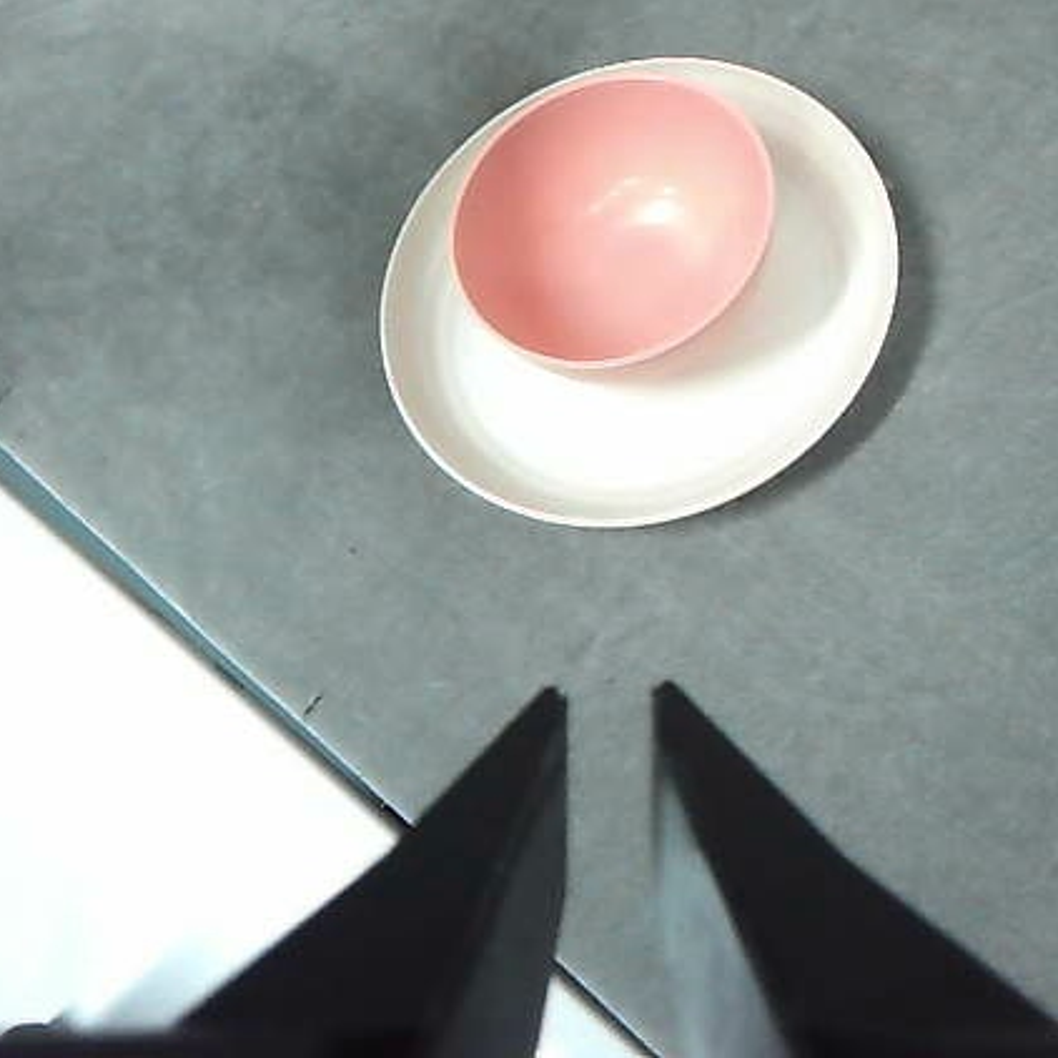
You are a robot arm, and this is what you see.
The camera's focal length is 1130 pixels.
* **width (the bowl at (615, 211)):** 0.12 m
